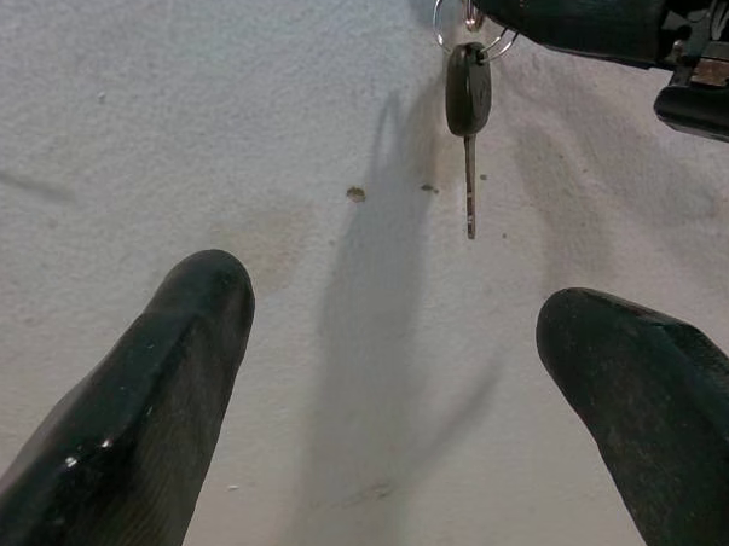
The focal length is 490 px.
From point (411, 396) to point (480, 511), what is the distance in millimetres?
112

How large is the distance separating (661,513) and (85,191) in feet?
0.686

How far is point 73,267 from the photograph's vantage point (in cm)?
20.4

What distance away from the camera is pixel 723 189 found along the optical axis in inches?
10.04

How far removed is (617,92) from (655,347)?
0.195 meters

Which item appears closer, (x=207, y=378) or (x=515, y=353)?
(x=207, y=378)

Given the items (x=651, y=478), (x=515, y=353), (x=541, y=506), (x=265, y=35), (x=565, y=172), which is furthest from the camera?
(x=541, y=506)

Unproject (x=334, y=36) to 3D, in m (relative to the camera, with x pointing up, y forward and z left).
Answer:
(0.094, 0.193, 0.012)

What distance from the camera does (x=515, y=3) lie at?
0.481 ft

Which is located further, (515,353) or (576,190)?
(515,353)

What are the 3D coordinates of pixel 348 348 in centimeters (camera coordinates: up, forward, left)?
(-3.9, 25.2, 0.8)

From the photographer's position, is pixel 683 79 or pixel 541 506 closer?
pixel 683 79

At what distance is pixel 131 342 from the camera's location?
2.72 inches

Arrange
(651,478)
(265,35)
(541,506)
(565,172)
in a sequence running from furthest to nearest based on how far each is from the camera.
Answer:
(541,506)
(565,172)
(265,35)
(651,478)

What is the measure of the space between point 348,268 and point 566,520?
251 millimetres

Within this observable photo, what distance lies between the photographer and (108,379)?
63 millimetres

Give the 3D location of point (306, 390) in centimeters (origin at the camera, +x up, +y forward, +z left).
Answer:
(-6.2, 25.7, 3.0)

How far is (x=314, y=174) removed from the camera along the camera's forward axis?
0.213 meters

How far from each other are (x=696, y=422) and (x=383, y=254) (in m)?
0.178

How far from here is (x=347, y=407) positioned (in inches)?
10.50

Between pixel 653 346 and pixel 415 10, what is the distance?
170mm

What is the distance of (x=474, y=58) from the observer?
17.3cm

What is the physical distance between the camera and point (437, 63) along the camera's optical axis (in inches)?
8.05
